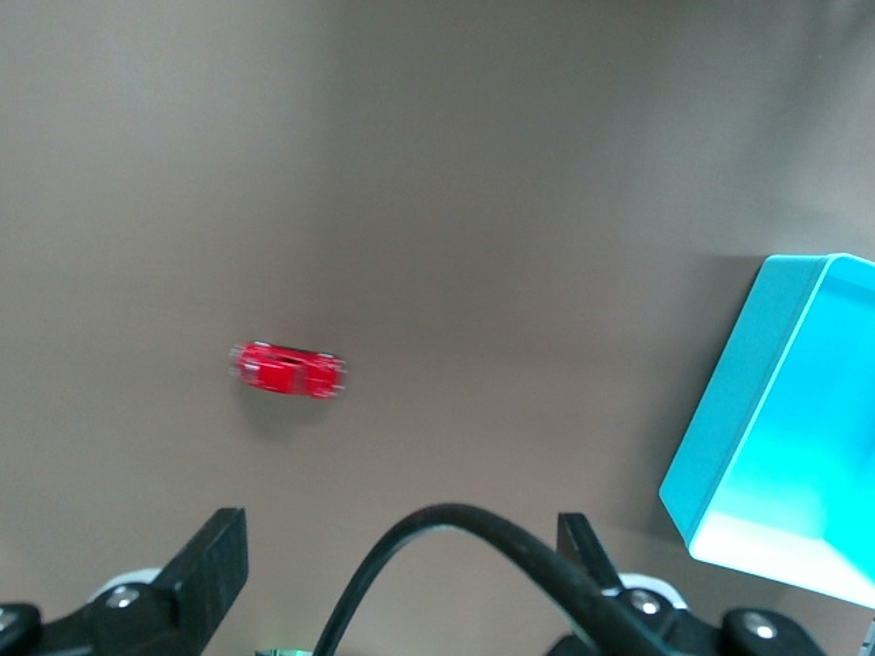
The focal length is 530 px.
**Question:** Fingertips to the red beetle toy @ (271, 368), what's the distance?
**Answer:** 15.1 in in a straight line.

